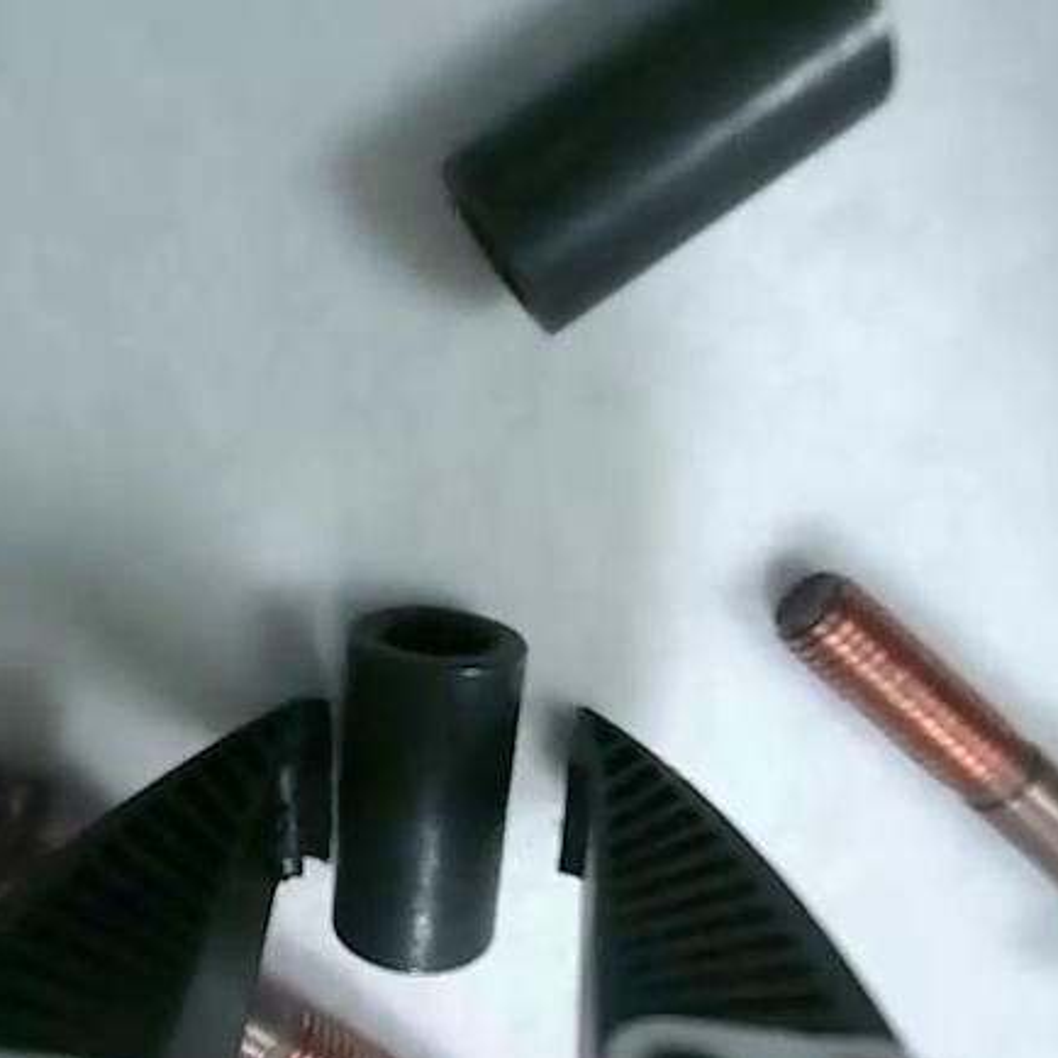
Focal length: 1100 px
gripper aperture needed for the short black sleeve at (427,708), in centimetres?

1.7 centimetres

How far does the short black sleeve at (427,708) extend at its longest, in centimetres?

3.6 centimetres

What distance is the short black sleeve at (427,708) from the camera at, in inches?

3.9 inches

